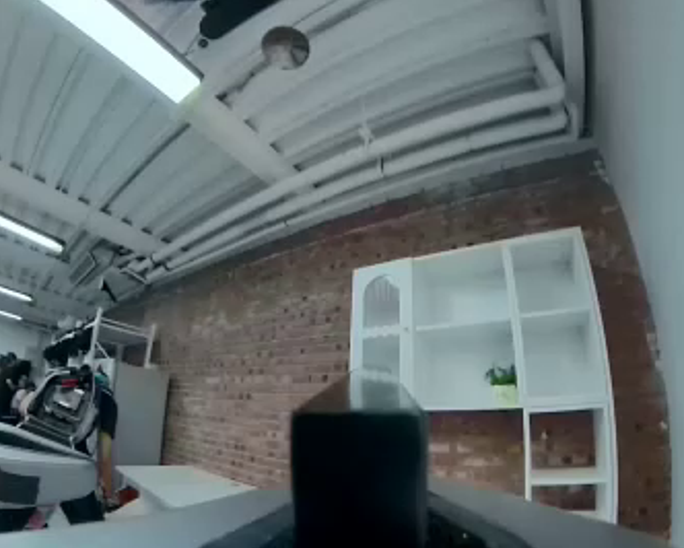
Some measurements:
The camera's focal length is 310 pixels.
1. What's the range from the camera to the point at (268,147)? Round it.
~2.02m
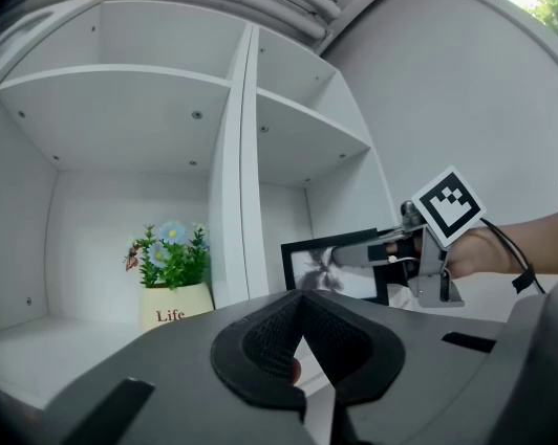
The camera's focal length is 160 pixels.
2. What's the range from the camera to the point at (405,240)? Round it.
~0.16m
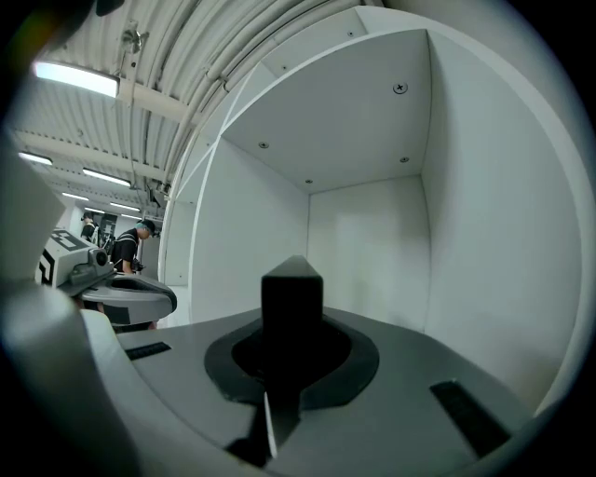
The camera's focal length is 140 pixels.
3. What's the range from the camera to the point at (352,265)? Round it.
~0.26m
